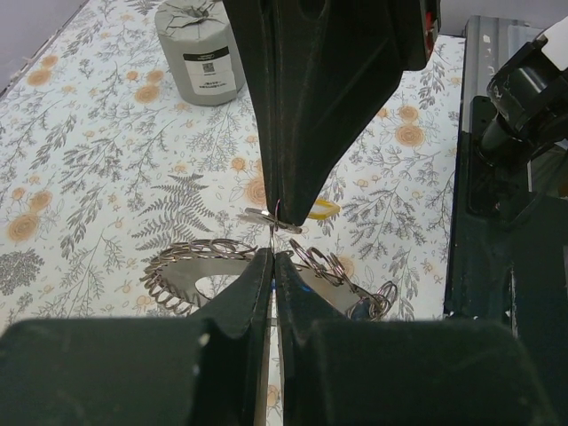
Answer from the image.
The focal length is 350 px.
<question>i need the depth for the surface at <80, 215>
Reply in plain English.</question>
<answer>The depth of the surface at <80, 215> is 45 cm.</answer>
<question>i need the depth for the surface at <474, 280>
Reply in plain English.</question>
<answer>The depth of the surface at <474, 280> is 39 cm.</answer>
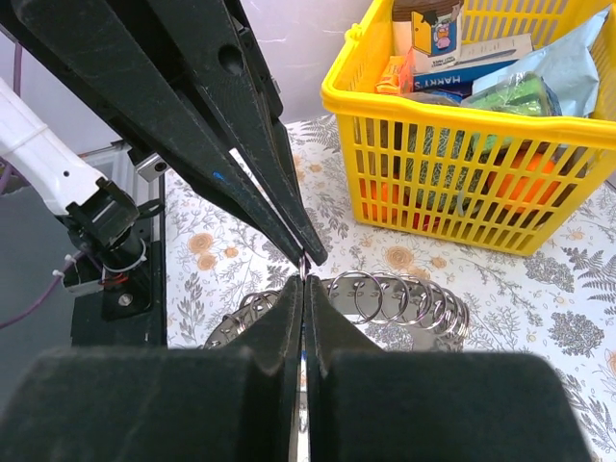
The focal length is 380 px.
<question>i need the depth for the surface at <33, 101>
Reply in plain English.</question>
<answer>The depth of the surface at <33, 101> is 67 cm.</answer>
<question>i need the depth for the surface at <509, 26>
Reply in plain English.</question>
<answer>The depth of the surface at <509, 26> is 65 cm.</answer>
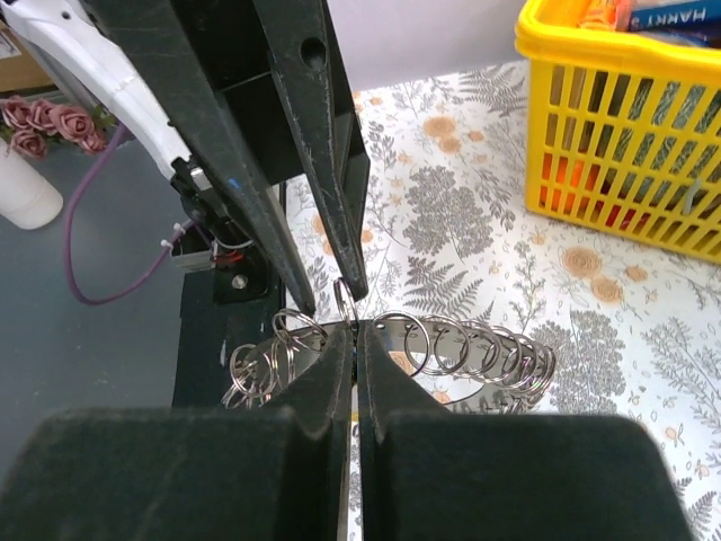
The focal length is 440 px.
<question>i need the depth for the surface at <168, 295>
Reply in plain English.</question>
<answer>The depth of the surface at <168, 295> is 55 cm.</answer>
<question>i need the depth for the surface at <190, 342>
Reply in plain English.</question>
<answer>The depth of the surface at <190, 342> is 51 cm.</answer>
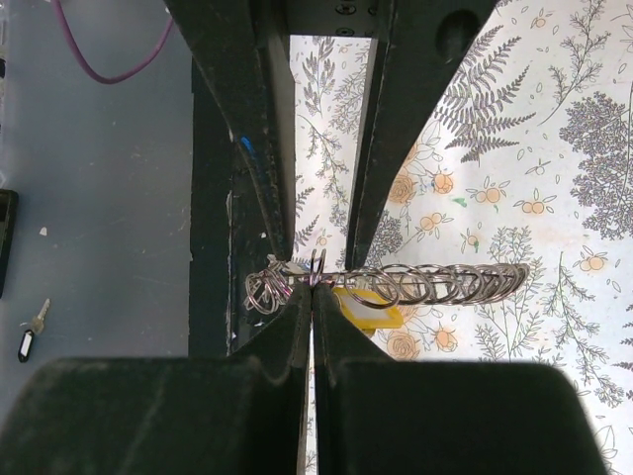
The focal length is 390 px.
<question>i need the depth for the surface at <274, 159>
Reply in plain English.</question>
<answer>The depth of the surface at <274, 159> is 11 cm.</answer>
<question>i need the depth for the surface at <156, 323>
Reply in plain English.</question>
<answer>The depth of the surface at <156, 323> is 46 cm.</answer>
